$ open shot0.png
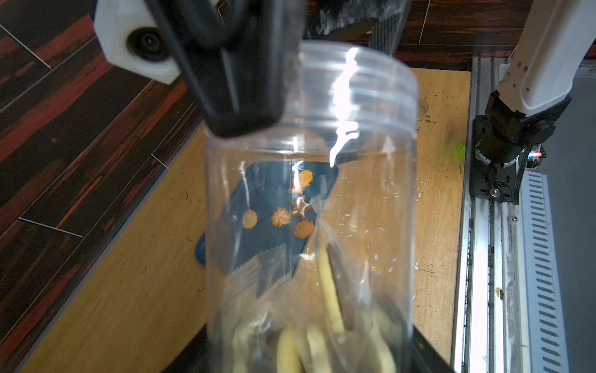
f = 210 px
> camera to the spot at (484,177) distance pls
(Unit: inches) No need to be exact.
About 16 in
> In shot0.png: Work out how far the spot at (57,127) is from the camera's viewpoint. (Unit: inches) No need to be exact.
About 15 in
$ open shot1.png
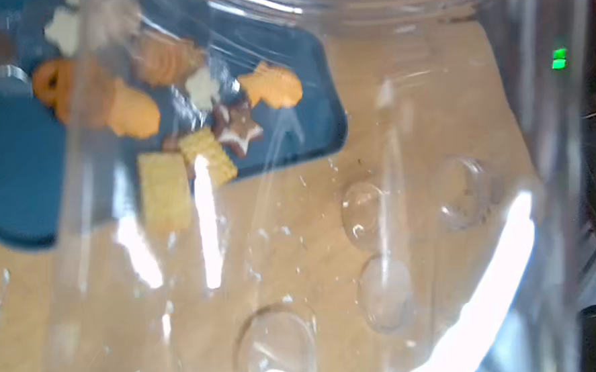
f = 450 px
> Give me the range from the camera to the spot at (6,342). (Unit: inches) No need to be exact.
About 10 in
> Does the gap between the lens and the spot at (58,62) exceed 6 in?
Yes
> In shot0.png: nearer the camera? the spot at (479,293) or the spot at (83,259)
The spot at (479,293)
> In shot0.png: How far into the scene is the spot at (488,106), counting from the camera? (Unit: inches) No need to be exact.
About 14 in
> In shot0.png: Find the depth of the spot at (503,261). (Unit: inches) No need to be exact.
About 13 in
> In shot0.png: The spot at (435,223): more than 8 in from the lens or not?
Yes
